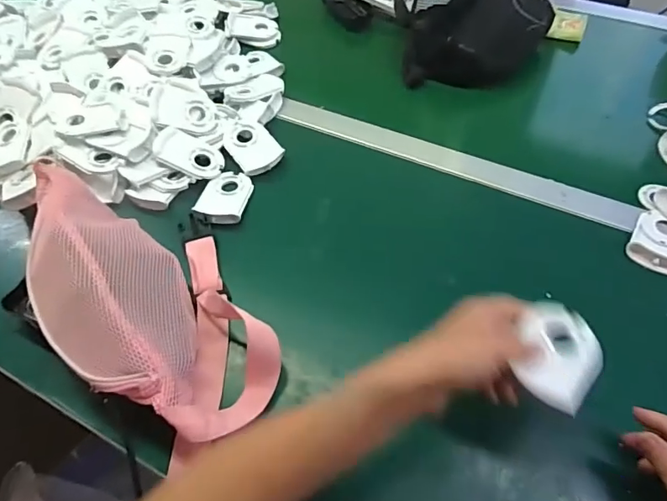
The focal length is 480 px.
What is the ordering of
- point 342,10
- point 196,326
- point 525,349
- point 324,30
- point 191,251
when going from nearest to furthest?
point 525,349 < point 196,326 < point 191,251 < point 342,10 < point 324,30

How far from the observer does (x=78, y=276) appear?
0.42m

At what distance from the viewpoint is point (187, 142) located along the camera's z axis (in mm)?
616

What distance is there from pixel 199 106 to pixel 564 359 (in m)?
0.53

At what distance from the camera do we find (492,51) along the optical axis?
0.73 metres

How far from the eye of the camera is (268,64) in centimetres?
73.7

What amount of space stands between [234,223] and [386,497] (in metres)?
0.33

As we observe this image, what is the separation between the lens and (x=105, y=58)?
2.308ft

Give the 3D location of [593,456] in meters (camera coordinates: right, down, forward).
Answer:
(0.221, 0.176, 0.413)

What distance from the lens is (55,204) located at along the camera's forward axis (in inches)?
19.18

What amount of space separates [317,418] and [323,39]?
2.623 ft

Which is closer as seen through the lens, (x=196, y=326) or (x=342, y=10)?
(x=196, y=326)

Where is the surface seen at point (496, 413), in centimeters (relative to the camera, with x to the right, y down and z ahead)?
(15.2, 15.2, 45.0)

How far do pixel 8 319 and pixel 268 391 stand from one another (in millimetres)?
300

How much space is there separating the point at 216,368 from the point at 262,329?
6.8 centimetres

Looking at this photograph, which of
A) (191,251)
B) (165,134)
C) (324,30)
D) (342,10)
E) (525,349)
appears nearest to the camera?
(525,349)

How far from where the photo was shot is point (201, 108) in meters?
0.65

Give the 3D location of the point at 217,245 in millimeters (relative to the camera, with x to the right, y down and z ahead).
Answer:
(-132, -6, 551)

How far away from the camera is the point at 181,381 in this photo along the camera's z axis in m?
0.42

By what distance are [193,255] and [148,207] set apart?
0.355 ft

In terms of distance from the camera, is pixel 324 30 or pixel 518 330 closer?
pixel 518 330

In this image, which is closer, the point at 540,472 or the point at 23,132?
the point at 540,472

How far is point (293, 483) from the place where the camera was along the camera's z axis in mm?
326
